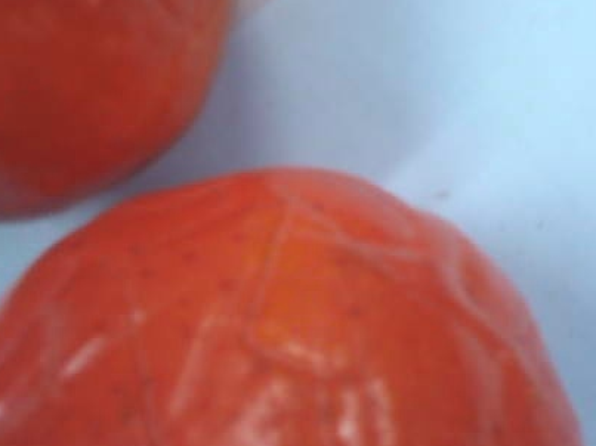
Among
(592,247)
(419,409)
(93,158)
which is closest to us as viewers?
(419,409)

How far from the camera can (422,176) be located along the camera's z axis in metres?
0.13

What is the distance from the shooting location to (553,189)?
0.399ft

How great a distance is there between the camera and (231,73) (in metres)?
0.13

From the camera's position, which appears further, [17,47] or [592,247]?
[592,247]

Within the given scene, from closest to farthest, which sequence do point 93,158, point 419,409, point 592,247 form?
point 419,409
point 93,158
point 592,247

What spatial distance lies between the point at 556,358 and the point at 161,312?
80 millimetres

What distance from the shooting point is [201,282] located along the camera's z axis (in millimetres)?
73

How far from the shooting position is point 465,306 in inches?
3.03

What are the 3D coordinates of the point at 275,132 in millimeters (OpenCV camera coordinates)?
(-4, -18, 132)

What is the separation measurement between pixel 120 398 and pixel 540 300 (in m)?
0.08

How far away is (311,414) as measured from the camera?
0.07 m

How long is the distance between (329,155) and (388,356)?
0.07 m

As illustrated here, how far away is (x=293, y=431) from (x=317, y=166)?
0.237ft

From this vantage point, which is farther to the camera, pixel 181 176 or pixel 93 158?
pixel 181 176

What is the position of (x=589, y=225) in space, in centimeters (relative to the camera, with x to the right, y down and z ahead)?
(5.3, 0.0, 12.1)

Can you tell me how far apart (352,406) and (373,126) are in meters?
0.07

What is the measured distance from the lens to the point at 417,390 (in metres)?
0.07

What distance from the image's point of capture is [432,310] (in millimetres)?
73

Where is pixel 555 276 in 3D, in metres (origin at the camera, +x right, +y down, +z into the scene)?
(0.047, 0.010, 0.122)

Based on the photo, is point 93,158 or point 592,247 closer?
point 93,158

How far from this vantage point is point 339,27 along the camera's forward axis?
12.9 centimetres

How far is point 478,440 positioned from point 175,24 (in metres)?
0.06
